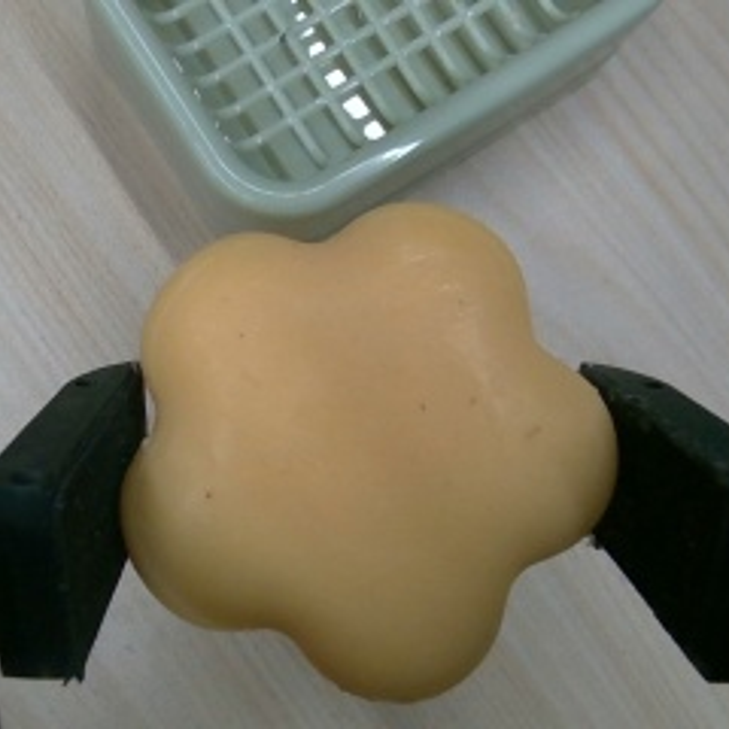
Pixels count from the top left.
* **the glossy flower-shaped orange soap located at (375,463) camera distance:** 7.5 centimetres.
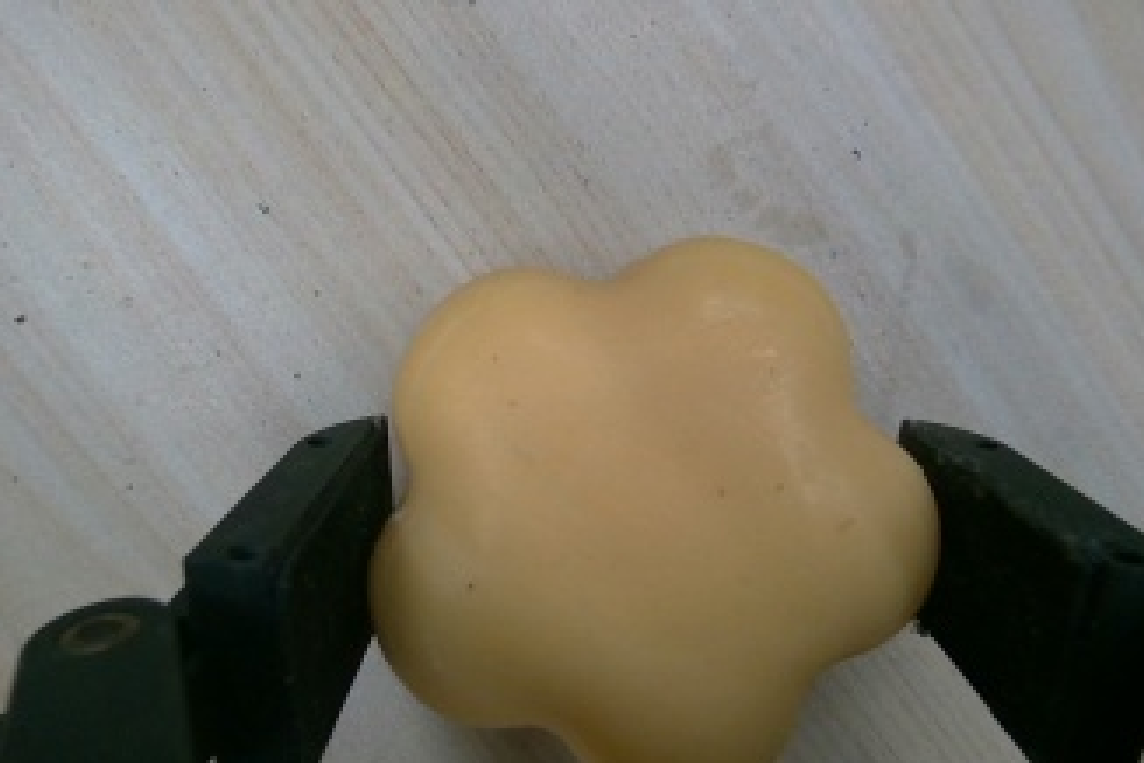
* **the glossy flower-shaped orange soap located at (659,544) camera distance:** 7.2 centimetres.
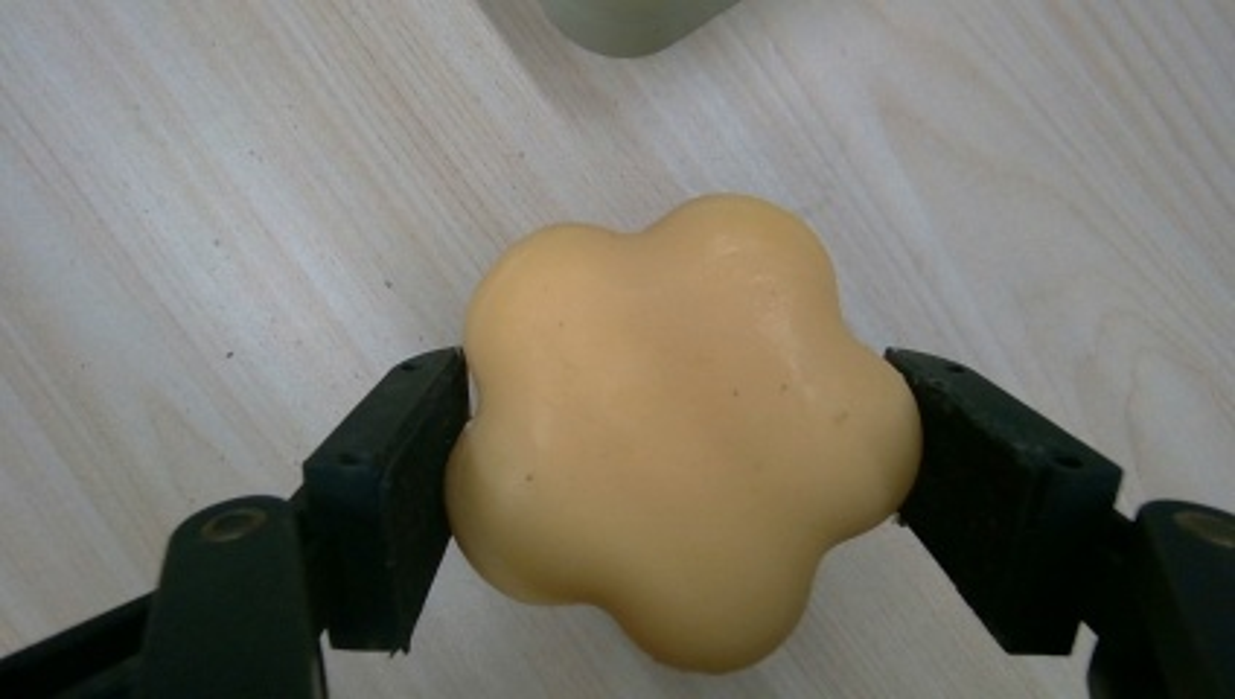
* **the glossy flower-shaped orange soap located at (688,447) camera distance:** 7.4 centimetres.
